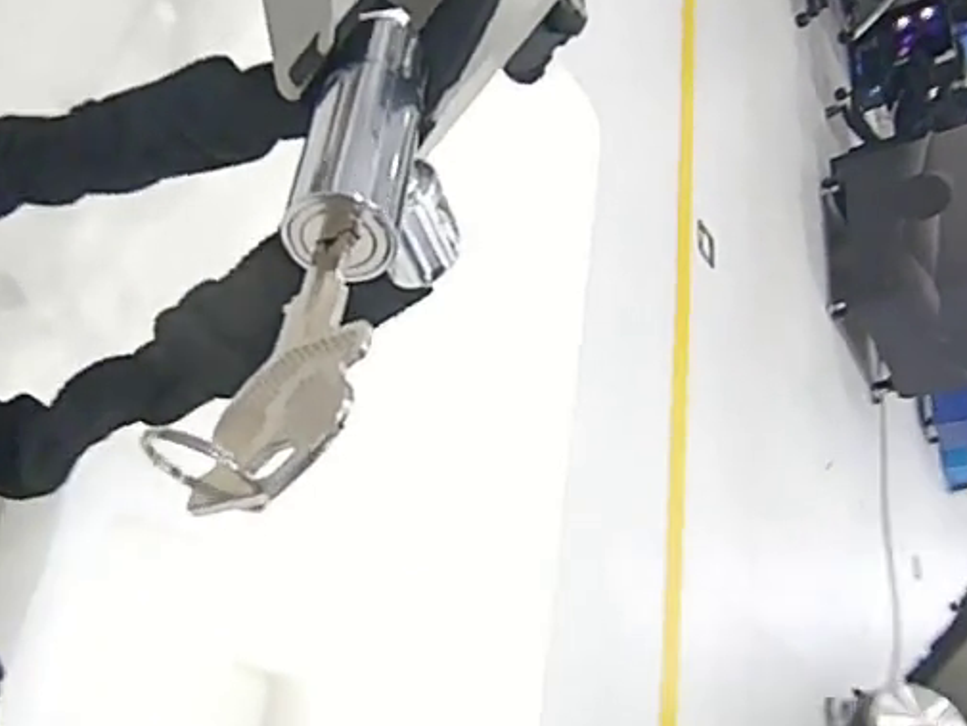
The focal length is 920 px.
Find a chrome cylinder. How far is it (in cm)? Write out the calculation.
Position in the image: (364, 121)
Opposite edges: (308, 130), (414, 157)
Size in pixels = √((414 - 308)² + (157 - 130)²) = 109 px
Real size ≈ 1.9 cm
Depth = focal length · real size / size in pixels = 920 · 1.9 / 109 = 16.0 cm
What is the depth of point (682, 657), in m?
2.21
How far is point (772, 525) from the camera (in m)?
2.85
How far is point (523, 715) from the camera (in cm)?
51.1
